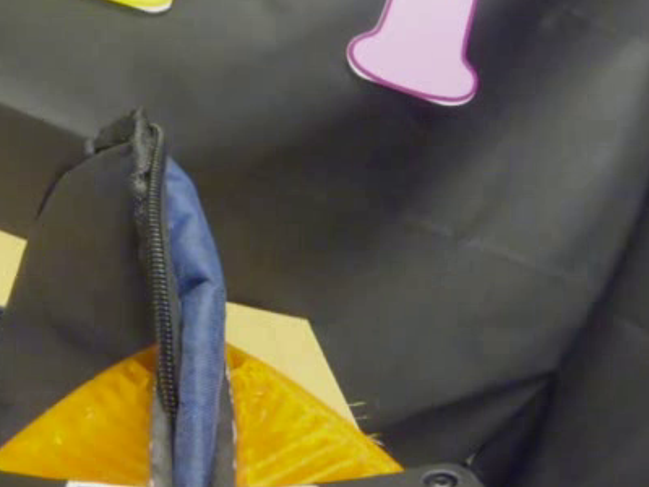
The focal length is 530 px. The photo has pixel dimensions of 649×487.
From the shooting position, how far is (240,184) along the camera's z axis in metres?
0.651

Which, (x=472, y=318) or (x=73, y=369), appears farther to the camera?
(x=472, y=318)

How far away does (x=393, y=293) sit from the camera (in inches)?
29.41

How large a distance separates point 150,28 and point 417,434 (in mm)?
814

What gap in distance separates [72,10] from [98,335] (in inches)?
22.37

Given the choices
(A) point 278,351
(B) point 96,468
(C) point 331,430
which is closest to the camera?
(B) point 96,468

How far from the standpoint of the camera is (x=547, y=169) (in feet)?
2.342

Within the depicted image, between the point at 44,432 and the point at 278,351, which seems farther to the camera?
the point at 278,351

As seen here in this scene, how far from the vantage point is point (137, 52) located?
56.6 cm

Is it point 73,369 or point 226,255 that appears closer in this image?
point 73,369

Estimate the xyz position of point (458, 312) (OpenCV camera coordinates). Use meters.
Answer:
(0.202, 0.118, 0.772)

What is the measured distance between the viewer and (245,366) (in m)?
0.131

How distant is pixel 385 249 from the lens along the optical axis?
0.721m

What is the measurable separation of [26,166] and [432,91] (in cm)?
52.5

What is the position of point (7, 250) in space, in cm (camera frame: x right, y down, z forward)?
(-39.9, 2.2, 59.8)

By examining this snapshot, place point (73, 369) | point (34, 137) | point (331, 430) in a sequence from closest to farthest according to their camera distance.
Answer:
point (331, 430), point (73, 369), point (34, 137)

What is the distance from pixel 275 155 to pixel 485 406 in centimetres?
59.8

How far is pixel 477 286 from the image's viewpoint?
0.760 m

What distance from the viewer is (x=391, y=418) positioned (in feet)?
2.741

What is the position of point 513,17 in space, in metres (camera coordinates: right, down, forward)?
(0.274, -0.321, 0.631)

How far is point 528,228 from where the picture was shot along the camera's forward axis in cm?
73.9

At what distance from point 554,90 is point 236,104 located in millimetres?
443

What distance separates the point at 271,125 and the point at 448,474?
1.916ft
